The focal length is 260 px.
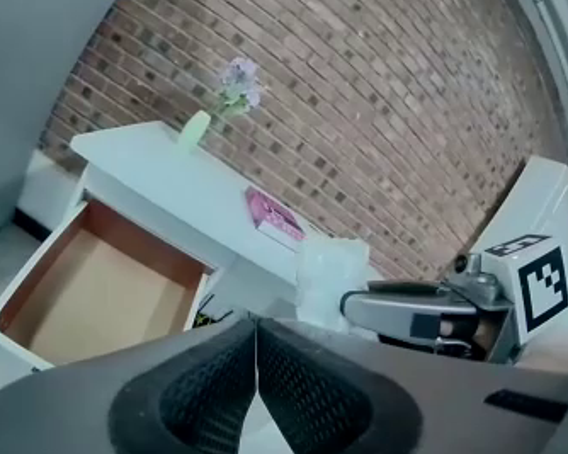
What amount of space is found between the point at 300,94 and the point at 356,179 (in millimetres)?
488

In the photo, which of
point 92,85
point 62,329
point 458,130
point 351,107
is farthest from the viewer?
point 458,130

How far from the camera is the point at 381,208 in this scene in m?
1.337

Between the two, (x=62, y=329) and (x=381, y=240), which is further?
(x=381, y=240)

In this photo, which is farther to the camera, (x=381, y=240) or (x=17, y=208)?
(x=381, y=240)

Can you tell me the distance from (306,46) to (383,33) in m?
0.387

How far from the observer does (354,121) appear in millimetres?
1100

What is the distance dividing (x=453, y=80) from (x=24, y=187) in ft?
7.124

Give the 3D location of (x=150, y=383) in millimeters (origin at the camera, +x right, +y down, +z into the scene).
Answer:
(-37, 46, 63)

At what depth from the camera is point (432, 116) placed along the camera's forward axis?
3.885 ft

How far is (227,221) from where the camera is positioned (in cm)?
54.2

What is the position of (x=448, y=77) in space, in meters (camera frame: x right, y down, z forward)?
(0.881, -0.755, 1.112)

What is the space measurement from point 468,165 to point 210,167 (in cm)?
148.3

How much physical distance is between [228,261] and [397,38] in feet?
4.022

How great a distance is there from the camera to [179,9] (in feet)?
2.405

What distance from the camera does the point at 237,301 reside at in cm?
127.4

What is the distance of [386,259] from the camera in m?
1.502

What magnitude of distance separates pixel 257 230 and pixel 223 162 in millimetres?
547

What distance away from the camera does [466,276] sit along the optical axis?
0.215 meters

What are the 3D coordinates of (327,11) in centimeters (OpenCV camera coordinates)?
(20.5, -89.6, 86.3)

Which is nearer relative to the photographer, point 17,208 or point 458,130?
point 17,208

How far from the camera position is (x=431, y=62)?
1058mm

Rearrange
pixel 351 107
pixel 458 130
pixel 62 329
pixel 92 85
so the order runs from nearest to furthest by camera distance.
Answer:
pixel 62 329 → pixel 92 85 → pixel 351 107 → pixel 458 130
